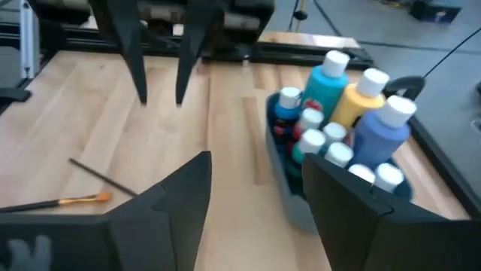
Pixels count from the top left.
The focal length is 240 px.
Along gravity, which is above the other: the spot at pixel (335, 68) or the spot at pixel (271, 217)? the spot at pixel (335, 68)
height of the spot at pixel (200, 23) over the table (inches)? 8.8 inches
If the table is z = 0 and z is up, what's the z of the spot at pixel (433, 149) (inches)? 0.7 inches
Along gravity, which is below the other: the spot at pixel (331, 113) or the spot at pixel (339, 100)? the spot at pixel (331, 113)
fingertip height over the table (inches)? 8.4 inches
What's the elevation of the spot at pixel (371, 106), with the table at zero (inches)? 5.5 inches
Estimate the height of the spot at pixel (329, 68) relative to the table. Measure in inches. 6.0 inches
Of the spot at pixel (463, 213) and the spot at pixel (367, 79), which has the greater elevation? the spot at pixel (367, 79)
